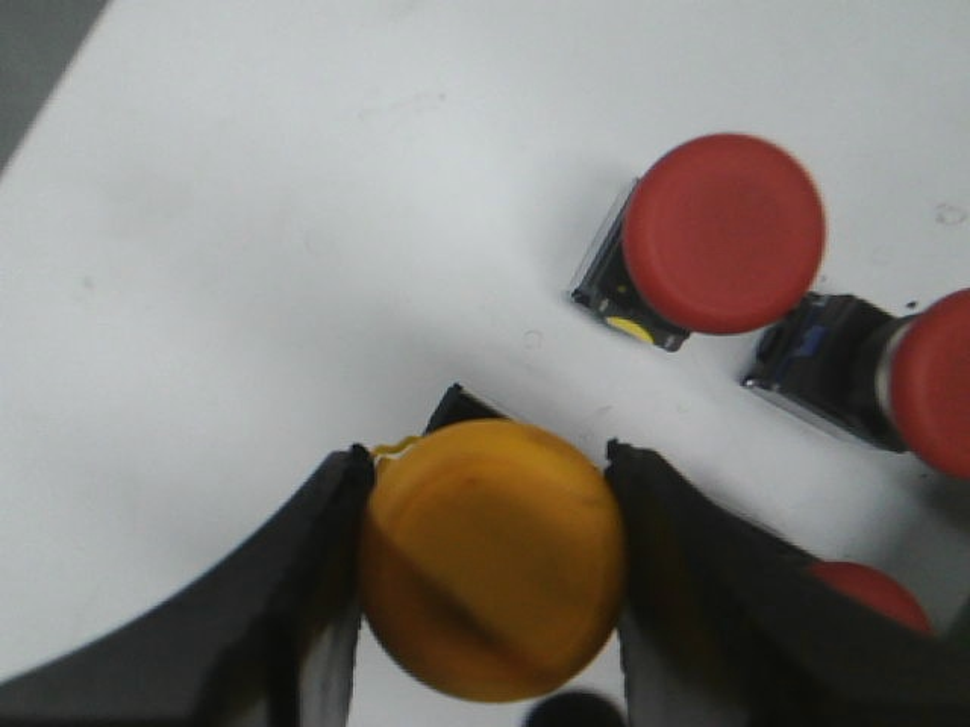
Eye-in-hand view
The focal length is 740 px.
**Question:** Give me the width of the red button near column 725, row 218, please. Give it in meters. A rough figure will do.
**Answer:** 0.04 m, roughly.

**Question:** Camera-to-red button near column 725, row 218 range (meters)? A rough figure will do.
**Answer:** 0.14 m.

